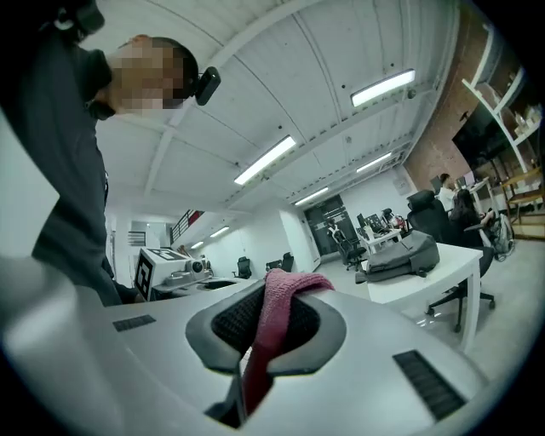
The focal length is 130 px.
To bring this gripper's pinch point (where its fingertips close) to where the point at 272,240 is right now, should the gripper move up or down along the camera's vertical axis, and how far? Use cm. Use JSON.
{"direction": "down", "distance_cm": 75.6}

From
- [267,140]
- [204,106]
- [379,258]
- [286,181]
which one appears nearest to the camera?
[379,258]

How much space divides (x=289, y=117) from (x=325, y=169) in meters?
2.40

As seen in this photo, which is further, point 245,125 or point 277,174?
point 277,174

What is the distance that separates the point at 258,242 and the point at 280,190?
6.528 feet

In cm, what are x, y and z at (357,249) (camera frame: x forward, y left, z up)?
(305.4, -239.7, -91.1)

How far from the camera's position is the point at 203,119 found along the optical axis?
138.5 centimetres

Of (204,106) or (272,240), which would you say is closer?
(204,106)

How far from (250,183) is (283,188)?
133.6 cm

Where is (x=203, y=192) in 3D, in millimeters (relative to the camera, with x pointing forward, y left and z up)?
(2966, 1611, 585)

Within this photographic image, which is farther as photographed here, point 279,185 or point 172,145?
point 279,185

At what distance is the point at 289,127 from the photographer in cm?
192.8

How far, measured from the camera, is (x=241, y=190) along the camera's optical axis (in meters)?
3.37

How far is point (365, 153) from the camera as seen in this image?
3.22 meters

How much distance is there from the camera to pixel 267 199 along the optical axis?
4.50 m

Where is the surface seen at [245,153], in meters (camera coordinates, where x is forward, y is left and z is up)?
(2.256, 0.439, 1.178)

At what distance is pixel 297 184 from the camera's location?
4.11 meters

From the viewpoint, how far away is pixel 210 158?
6.847 ft

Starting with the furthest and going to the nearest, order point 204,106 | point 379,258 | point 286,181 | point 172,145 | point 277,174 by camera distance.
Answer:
point 286,181 → point 277,174 → point 172,145 → point 204,106 → point 379,258

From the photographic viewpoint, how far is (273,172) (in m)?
2.83

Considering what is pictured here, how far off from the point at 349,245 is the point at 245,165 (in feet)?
11.61

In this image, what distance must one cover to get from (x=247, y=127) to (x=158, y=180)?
1975 millimetres

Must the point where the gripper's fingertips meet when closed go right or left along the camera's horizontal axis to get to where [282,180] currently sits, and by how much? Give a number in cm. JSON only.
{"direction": "right", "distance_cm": 38.5}

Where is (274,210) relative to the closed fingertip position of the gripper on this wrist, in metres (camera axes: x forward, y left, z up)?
(4.205, -0.190, 0.246)

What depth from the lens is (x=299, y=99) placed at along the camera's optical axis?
1.46 meters

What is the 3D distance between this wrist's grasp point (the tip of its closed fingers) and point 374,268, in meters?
0.82

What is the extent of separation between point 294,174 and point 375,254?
10.132ft
